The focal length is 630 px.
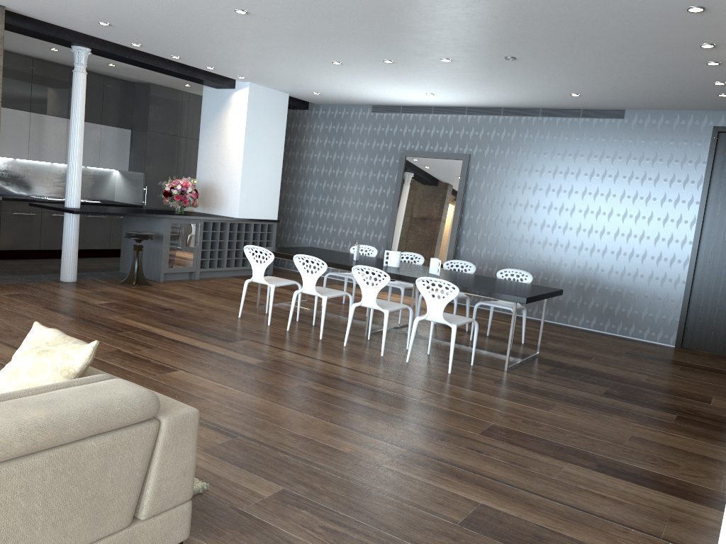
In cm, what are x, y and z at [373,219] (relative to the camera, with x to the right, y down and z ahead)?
(17, -88, 1051)

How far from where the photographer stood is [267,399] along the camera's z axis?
4.38 m

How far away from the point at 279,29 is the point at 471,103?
3856 mm

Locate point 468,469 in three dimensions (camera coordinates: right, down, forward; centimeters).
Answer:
(60, 113, 359)

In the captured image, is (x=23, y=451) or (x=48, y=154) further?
(x=48, y=154)

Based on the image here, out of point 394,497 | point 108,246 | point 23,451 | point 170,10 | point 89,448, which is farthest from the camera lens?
point 108,246

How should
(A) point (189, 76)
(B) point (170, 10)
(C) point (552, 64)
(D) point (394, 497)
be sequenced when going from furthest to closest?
(A) point (189, 76), (C) point (552, 64), (B) point (170, 10), (D) point (394, 497)

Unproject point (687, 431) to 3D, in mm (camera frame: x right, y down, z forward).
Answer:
(2436, 1195, 4721)

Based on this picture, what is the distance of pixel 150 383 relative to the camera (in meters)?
4.45

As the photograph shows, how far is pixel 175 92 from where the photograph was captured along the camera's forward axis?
1111cm

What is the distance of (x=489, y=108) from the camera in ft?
30.6

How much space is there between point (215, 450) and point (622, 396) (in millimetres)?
3687

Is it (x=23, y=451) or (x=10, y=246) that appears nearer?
(x=23, y=451)

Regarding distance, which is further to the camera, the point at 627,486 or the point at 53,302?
the point at 53,302

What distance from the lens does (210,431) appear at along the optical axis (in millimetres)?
3716

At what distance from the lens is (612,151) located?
841 cm

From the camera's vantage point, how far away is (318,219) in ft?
36.5

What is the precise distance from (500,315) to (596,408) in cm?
405

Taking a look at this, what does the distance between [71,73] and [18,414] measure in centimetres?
944

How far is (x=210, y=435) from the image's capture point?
365 centimetres

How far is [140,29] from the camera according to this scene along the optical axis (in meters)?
6.80

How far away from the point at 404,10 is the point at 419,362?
3.07m

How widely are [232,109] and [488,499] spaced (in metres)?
7.88
